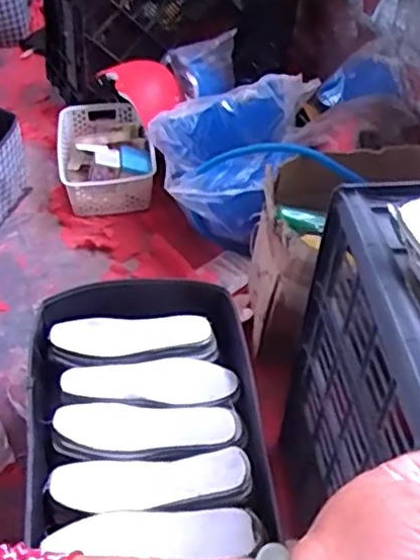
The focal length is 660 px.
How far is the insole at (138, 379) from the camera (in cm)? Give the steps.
Endpoints: (59, 381), (239, 381)
Physical size ≈ 23.8 cm
Size in the image = 239 - 59 = 180 px
Distance from the camera = focal length × physical size / size in the image = 660 × 23.8 / 180 = 87.3 cm
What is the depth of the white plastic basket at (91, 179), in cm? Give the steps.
Endpoints: (106, 103), (106, 215)
Physical size ≈ 24.2 cm
Size in the image = 215 - 103 = 112 px
Distance from the camera = focal length × physical size / size in the image = 660 × 24.2 / 112 = 142.6 cm
